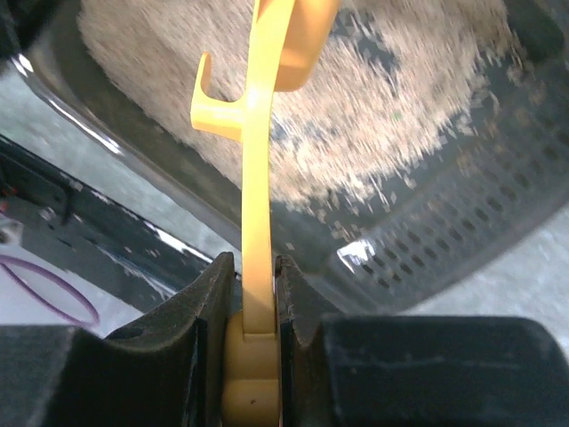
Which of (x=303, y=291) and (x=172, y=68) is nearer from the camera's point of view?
(x=303, y=291)

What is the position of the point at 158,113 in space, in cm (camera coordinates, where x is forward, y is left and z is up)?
(32.6, 10.8, 8.6)

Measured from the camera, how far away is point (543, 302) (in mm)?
339

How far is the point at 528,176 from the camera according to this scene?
0.229 meters

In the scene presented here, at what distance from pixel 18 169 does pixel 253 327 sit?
1.341 feet

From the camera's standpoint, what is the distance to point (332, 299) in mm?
288

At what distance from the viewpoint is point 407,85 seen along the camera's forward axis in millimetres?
287

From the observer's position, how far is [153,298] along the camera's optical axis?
1.423 ft

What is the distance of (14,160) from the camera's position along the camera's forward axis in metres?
0.391

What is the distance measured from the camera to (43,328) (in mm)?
34

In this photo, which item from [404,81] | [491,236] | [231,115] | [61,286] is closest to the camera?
[231,115]

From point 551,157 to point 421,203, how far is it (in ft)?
0.244

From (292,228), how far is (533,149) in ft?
0.636

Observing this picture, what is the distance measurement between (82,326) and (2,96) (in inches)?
11.13

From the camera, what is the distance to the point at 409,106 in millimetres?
293

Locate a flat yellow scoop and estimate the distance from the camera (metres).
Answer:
(262, 134), 0.108 metres

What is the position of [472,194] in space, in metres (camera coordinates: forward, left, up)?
(0.242, -0.116, 0.012)

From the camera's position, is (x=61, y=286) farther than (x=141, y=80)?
Yes
